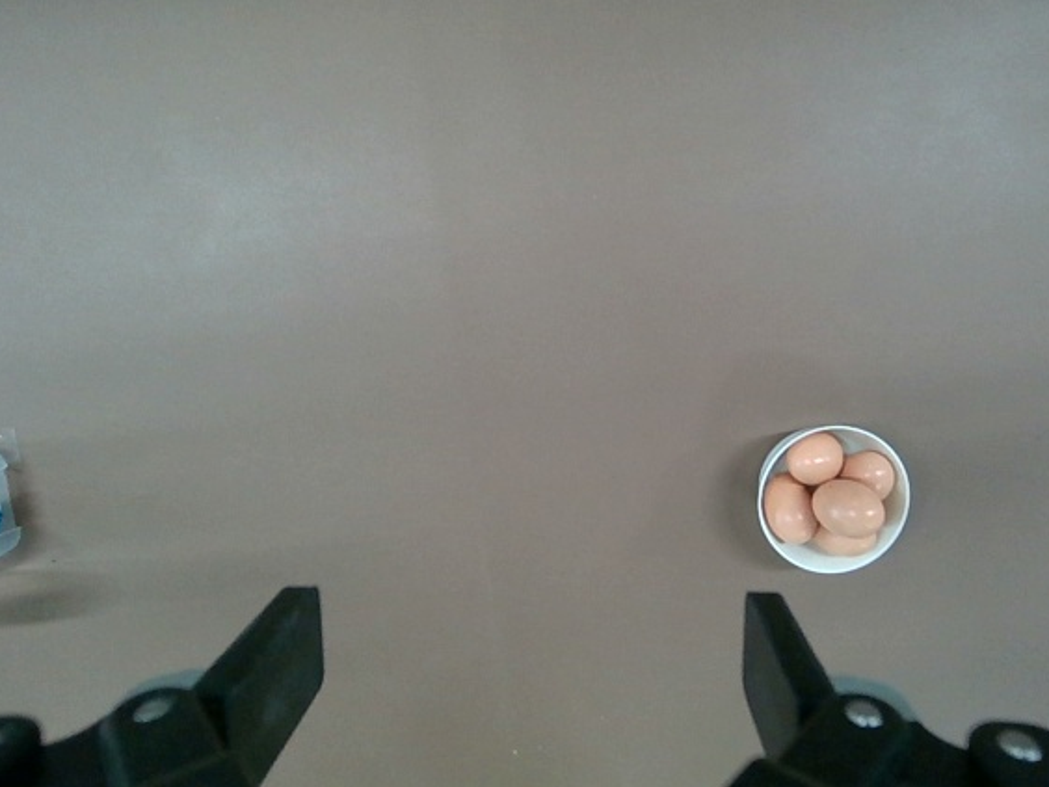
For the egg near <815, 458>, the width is 1.8 in.
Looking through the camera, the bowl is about 22.6 in away.
